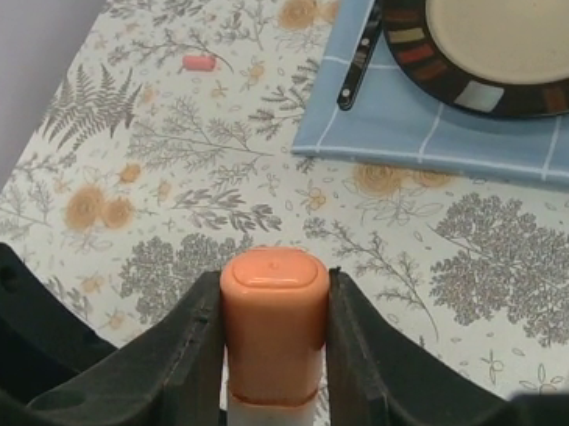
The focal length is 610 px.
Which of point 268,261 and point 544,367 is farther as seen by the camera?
point 544,367

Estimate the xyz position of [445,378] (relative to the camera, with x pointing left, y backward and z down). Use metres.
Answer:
(-0.022, -0.084, 0.023)

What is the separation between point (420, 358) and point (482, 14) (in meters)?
0.418

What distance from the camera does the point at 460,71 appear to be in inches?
17.24

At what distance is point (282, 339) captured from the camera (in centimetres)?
13.5

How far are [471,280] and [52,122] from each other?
450mm

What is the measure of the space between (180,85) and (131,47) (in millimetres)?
88

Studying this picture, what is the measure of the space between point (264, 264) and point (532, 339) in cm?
29.4

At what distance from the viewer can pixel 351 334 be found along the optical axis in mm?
102

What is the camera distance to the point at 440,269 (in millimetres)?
413

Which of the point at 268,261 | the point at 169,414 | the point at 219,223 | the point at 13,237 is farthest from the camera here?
the point at 13,237

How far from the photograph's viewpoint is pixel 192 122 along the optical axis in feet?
1.805

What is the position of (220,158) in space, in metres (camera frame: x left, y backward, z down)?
(0.054, -0.523, -0.046)

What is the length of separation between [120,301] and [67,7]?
355 millimetres

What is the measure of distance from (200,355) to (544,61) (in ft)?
1.305

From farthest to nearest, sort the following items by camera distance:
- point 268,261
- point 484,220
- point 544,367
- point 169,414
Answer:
point 484,220, point 544,367, point 268,261, point 169,414

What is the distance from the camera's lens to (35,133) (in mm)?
635

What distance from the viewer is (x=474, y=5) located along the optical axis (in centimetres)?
45.9

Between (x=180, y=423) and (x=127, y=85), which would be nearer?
(x=180, y=423)

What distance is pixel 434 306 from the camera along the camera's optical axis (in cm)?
40.6

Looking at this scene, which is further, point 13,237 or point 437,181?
point 13,237

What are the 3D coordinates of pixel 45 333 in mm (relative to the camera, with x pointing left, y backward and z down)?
(66, -169, 33)

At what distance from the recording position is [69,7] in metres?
0.672
